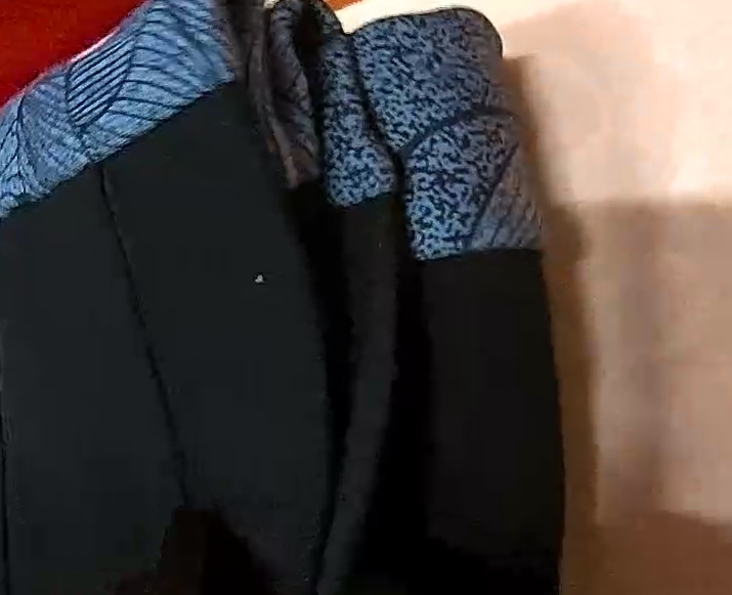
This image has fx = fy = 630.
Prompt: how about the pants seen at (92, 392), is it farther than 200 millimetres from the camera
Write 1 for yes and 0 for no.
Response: 0

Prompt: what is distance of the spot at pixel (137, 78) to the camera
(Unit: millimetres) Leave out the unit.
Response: 124

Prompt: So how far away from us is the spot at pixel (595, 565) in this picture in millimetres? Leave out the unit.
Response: 128

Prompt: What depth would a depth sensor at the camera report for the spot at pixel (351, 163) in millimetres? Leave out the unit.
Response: 117

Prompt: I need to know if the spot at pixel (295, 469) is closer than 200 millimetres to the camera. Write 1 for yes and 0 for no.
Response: 1

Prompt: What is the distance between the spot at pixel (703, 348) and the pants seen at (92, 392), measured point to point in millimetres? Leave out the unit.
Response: 137

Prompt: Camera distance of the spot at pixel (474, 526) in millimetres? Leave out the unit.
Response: 108

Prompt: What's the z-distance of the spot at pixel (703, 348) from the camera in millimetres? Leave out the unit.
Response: 120

